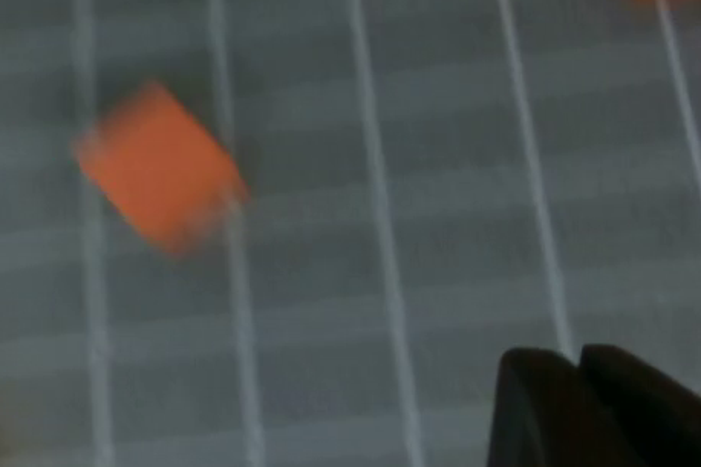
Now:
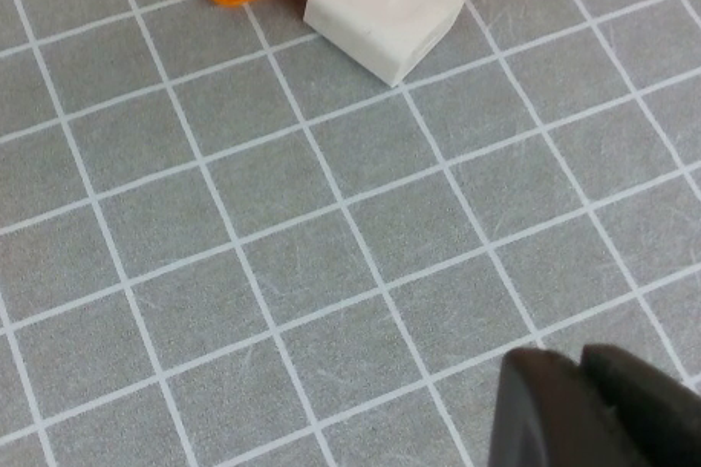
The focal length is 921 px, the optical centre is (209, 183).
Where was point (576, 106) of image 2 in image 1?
out of view
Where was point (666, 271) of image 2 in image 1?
out of view
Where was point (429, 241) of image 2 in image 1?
out of view
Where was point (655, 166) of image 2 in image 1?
out of view
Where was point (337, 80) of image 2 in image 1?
out of view
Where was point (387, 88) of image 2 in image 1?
out of view
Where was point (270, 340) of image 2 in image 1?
hidden
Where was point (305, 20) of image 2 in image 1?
out of view
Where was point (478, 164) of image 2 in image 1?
out of view
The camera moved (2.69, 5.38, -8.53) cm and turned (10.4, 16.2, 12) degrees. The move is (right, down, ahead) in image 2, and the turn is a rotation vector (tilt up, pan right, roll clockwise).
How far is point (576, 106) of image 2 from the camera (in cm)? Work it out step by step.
Same point in image 1: out of view, so can't triangulate
Depth ~ 42.5 cm
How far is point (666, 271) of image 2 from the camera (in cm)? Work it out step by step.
Same point in image 1: out of view, so can't triangulate
Depth ~ 39.3 cm
